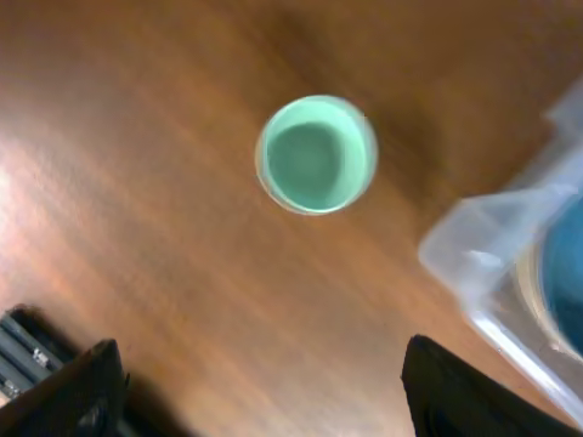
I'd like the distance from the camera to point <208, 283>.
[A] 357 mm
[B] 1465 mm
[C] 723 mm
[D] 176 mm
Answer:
[A]
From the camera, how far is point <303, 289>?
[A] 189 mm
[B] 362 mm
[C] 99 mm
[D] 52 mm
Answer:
[B]
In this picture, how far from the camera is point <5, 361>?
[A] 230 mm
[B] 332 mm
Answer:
[B]
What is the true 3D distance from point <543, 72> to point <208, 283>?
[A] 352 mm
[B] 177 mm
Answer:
[A]
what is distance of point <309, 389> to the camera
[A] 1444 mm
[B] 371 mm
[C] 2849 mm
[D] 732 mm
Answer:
[B]
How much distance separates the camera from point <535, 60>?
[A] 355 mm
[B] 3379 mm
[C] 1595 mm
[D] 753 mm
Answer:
[A]
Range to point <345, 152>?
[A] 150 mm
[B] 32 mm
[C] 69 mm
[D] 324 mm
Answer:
[D]
